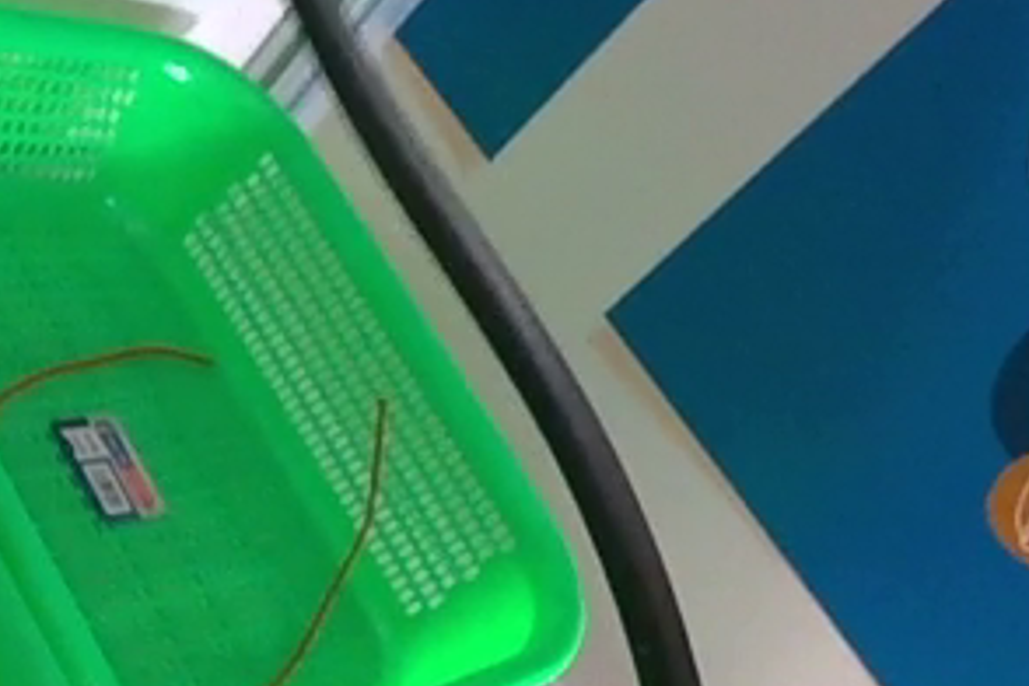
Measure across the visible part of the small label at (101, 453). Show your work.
Actual size ~ 5.5 cm
Edge pixels: (80, 416), (139, 520)
Size in the image = sqrt((139 - 80)**2 + (520 - 416)**2) = 120 px
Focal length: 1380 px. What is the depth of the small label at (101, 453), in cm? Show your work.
Depth = focal length * actual size / size in the image = 1380 * 5.5 / 120 = 63.2 cm
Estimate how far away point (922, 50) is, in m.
0.674
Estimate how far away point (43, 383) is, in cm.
61.4
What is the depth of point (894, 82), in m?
0.681
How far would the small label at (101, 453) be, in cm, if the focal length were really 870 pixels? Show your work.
Depth = focal length * actual size / size in the image = 870 * 5.5 / 120 = 39.9 cm
